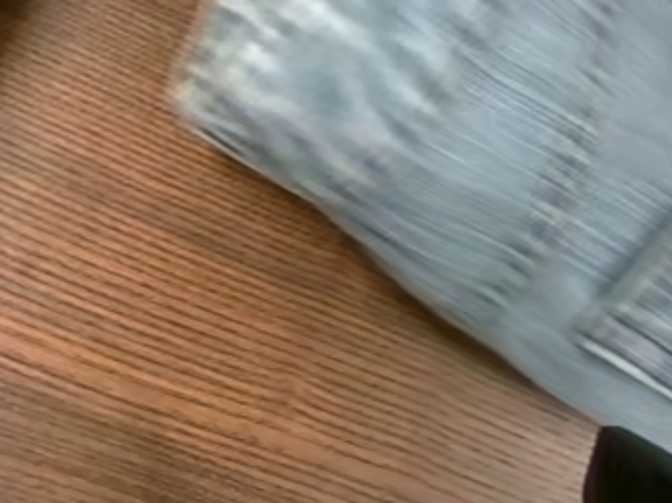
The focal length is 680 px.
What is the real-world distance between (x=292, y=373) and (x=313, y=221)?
42mm

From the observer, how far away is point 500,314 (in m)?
0.20

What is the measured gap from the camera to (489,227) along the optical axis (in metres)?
0.20

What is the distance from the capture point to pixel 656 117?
218 mm

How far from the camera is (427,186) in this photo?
191 millimetres

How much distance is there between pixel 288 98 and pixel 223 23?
0.03m

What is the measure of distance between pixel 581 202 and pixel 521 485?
0.09 metres

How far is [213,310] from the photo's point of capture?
18.1 centimetres

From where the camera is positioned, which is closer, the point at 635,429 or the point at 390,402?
the point at 390,402

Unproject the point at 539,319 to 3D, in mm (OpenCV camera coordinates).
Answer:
(60, 20, 208)

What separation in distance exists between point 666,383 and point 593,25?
112 mm

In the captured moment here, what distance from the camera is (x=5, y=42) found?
0.16 meters

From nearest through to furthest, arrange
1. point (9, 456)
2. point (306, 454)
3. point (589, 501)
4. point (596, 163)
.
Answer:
point (589, 501)
point (9, 456)
point (306, 454)
point (596, 163)

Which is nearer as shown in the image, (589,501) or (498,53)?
(589,501)

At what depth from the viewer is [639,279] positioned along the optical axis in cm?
21.7

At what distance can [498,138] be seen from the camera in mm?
198

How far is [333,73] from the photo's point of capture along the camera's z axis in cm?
18.1

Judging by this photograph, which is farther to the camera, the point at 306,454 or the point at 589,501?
the point at 306,454

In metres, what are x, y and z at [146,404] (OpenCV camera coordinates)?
(-0.050, 0.041, 0.177)

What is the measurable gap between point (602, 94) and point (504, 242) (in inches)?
2.20

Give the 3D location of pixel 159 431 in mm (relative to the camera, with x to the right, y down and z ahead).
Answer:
(-47, 48, 178)

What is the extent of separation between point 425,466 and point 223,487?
0.190 ft

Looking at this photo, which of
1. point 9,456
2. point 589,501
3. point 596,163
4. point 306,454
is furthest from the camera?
point 596,163
